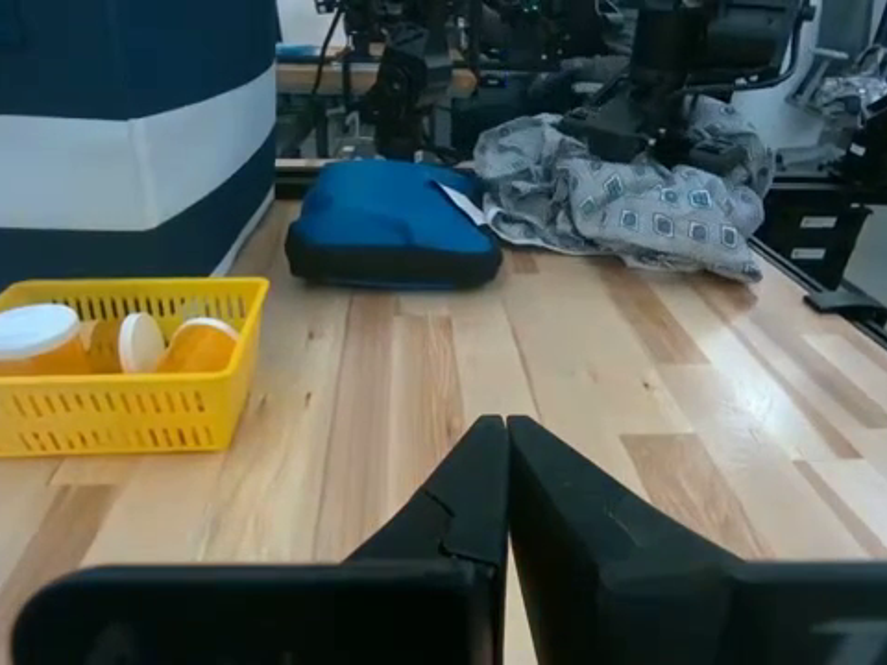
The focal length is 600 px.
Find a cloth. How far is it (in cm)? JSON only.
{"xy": [671, 218], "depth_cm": 52.3}
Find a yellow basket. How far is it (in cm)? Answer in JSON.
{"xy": [19, 416], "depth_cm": 29.5}
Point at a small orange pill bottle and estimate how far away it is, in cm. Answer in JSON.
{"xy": [28, 344], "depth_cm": 28.8}
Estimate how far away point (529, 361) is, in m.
0.422
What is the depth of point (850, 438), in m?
0.356
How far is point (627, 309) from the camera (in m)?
0.496
